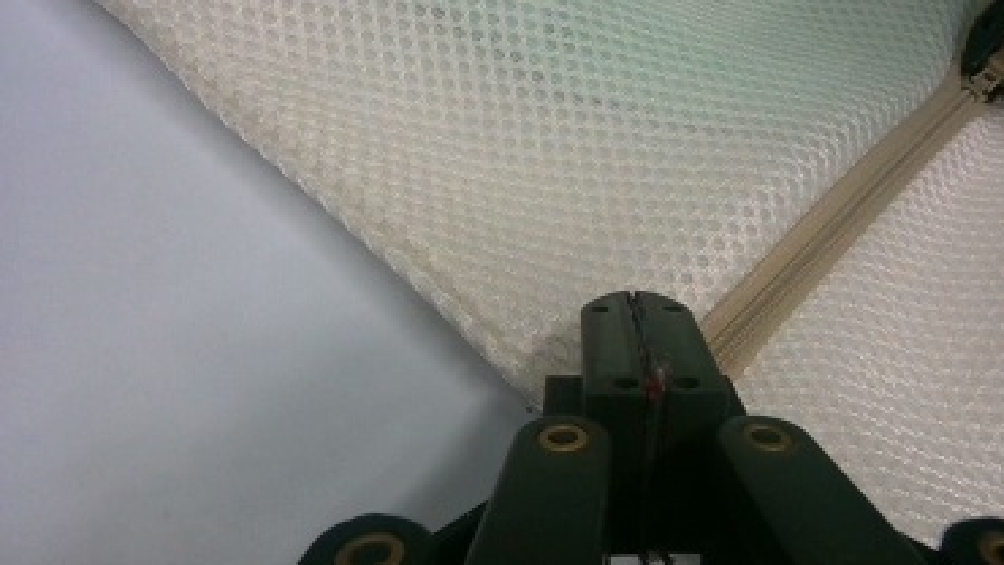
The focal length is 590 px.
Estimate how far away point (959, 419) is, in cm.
10.9
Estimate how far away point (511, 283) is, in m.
0.11
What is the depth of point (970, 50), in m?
0.17
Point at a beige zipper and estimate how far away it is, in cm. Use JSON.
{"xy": [750, 313], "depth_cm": 11.1}
